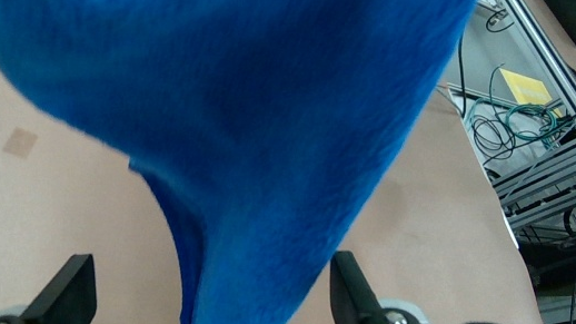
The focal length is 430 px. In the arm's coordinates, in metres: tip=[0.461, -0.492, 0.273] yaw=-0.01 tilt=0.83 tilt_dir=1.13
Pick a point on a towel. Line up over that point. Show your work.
Towel: at (260, 75)
Spot straight below the gripper: (214, 263)
Gap right in the picture ≈ -0.014 m, after correcting for the viewing angle (in raw pixels, the point is right of the landing spot)
Gap up in the picture ≈ 0.034 m
Picture right, in the arm's axes = (cos(yaw), sin(yaw)) = (cos(-0.01), sin(-0.01)) = (1.000, -0.010)
Picture up, in the arm's axes = (-sin(yaw), cos(yaw)) = (0.010, 1.000)
Move = gap right × picture right + gap up × picture up = -0.014 × (1.000, -0.010) + 0.034 × (0.010, 1.000) = (-0.014, 0.034) m
New position = tip + move = (0.461, -0.492) + (-0.014, 0.034) = (0.447, -0.458) m
Distance to move = √((-0.014)² + 0.034²) = 0.037 m
Lined up to begin with (within 0.02 m)? 0.037 ≥ 0.02, so no
